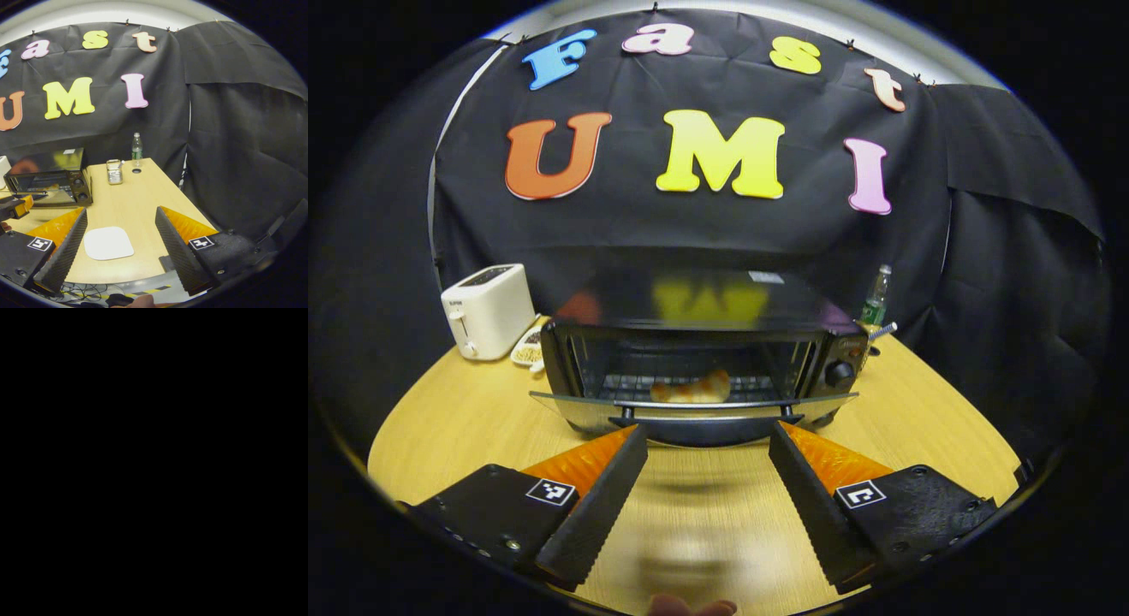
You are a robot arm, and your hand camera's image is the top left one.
Depth comparison between the spot at (179, 184) and the small metal tin at (114, 171): which is farther? Tell me briefly.
The spot at (179, 184) lies farther out.
What depth does the camera see the white square plate at (109, 243) at? (in cm) Tell me briefly.
Looks like 30.5 cm.
Which of the spot at (152, 188) and the spot at (73, 185) is at the greater distance from the camera? Tell me briefly.
That's the spot at (152, 188).
How much more distant from the viewpoint is the spot at (159, 71) than the spot at (58, 207)? (in cm) Tell me briefly.
The spot at (159, 71) is 51.2 cm farther back.
What's the distance to the spot at (184, 69) from the camera position? (in cm) Tell me briefly.
It's 97.0 cm away.
Please compute the straight-line distance between the white square plate at (109, 243) and the small metal tin at (114, 171). (in cm) Tell me briefly.
Somewhere around 40.1 cm.
